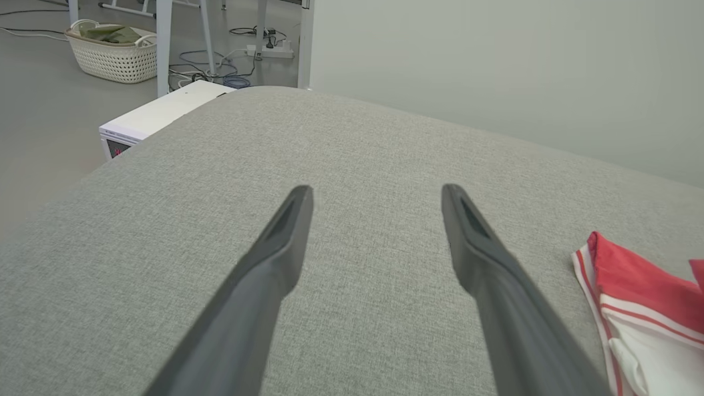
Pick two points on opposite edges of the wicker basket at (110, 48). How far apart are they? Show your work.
Physical size: about 21.4 cm
Opposite edges: (105, 79), (115, 24)
Size in pixels = sqrt((115 - 105)^2 + (79 - 24)^2) = 56 px
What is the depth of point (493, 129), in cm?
72.3
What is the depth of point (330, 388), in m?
0.182
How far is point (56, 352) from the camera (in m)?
0.173
